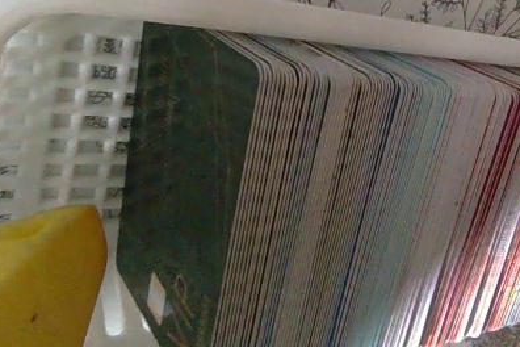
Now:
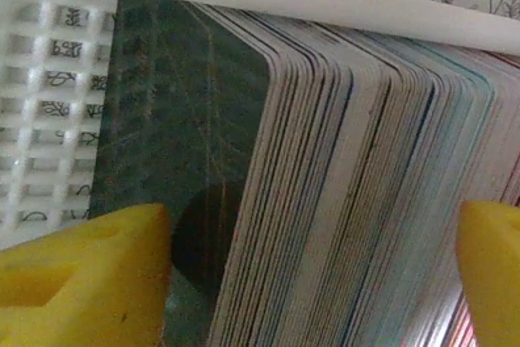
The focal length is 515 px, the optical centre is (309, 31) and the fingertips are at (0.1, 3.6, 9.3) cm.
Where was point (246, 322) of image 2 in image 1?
[255, 284]
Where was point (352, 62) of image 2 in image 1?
[330, 70]
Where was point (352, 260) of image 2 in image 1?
[342, 233]
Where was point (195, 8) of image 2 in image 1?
[206, 33]
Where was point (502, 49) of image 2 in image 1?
[467, 57]
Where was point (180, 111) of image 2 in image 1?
[194, 121]
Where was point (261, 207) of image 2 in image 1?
[261, 189]
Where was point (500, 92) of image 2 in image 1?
[458, 92]
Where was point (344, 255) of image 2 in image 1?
[335, 228]
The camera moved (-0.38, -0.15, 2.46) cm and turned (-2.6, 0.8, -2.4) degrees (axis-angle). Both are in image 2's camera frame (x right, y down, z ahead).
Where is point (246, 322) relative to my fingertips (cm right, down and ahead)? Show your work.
In image 1: (255, 284)
Lens distortion: small
Corrected for the turn = (255, 284) rotated by (2.6, -0.8, 2.4) degrees = (239, 253)
Parallax in y = 253 − 322 = -69 px
Pixels from centre = 253 − 31 = 222 px
Depth = (focal length × move down − pixels from centre × move ahead) / parallax = (515 × (-0.15) − 222 × 2.46) / (-69) = (-77.25 − 546.12) / (-69) = -623.37 / (-69) = 9.0 cm
Right of the camera = (x − centre x) × depth / focal length = (246 − 309) × 9.0 / 515 = -1.1 cm
Down from the camera = (y − centre y) × depth / focal length = (322 − 31) × 9.0 / 515 = 5.1 cm
From the fingertips = (right, down, depth) − fingertips = (-1.1, 5.1, 9.0) − (0.1, 3.6, 9.3) = (-1.2, 1.5, -0.3) cm
Would the fingertips close on that exact spot? maybe
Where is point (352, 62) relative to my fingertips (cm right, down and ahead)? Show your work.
In image 1: (330, 70)
Lens distortion: small
Corrected for the turn = (330, 70) rotated by (2.6, -0.8, 2.4) degrees = (322, 47)
Parallax in x = 322 − 352 = -30 px
Pixels from centre = 322 − 309 = 13 px
Depth = (focal length × move right − pixels from centre × move ahead) / parallax = (515 × (-0.38) − 13 × 2.46) / (-30) = (-195.7 − 31.98) / (-30) = -227.68 / (-30) = 7.6 cm
Right of the camera = (x − centre x) × depth / focal length = (352 − 309) × 7.6 / 515 = 0.6 cm
Down from the camera = (y − centre y) × depth / focal length = (62 − 31) × 7.6 / 515 = 0.5 cm
From the fingertips = (right, down, depth) − fingertips = (0.6, 0.5, 7.6) − (0.1, 3.6, 9.3) = (0.5, -3.1, -1.7) cm
Would the fingertips close on that exact spot? no
